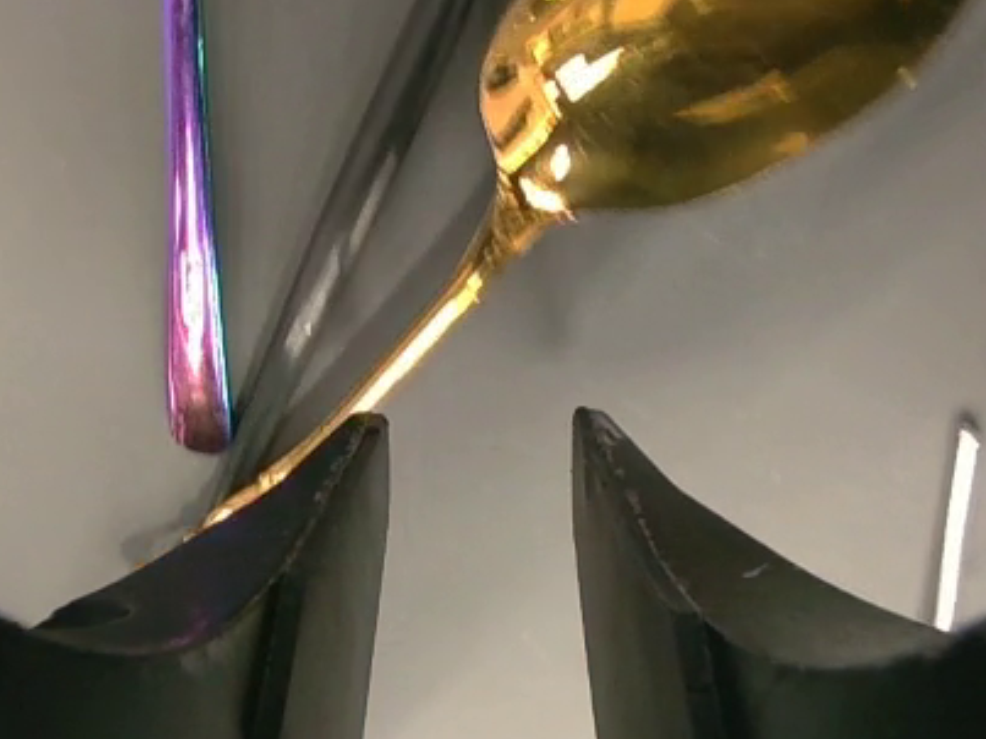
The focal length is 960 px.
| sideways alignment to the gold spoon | Right 1.1 inches. |
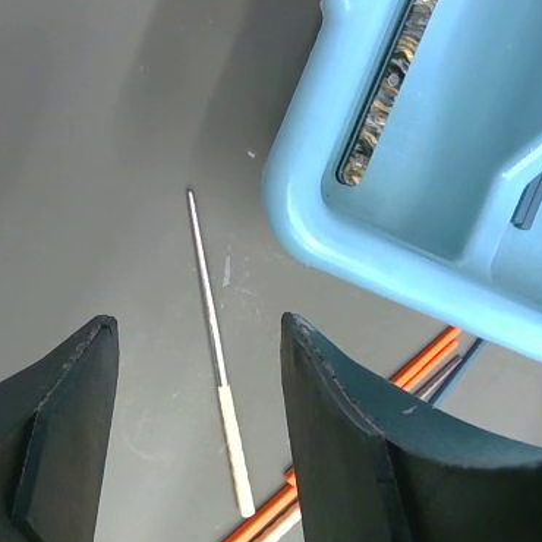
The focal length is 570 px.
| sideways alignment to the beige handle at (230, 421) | Right 0.7 inches. |
